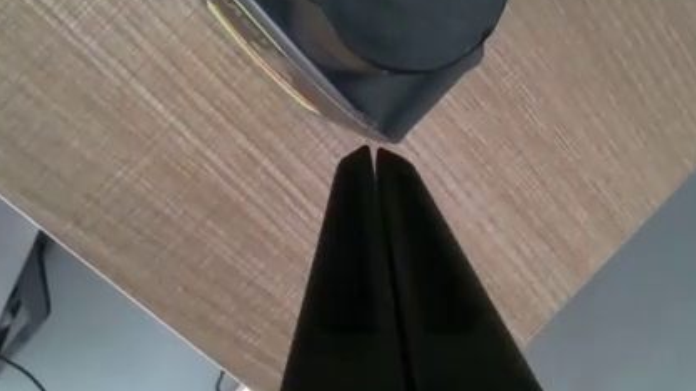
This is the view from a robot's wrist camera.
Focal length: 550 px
(1) Verify: the surface at [322, 134] has smaller depth from the camera than the surface at [695, 264]. Write 1 for yes and 0 for no.
Solution: 1
(2) Let me know the depth of the surface at [568, 134]. In m, please. Round it. Just the number.
Solution: 0.24
(3) Tell me how far it is between the surface at [695, 264] and the surface at [431, 131]. In m, please. Round it. Just the number.
Solution: 1.28
(4) the surface at [613, 363] or the surface at [2, 57] nearer to camera
Solution: surface at [2, 57]
(5) In this photo, does the surface at [431, 131] lie less than 0.1 metres from the point the shot was taken from? Write 1 for yes and 0 for no.
Solution: 0
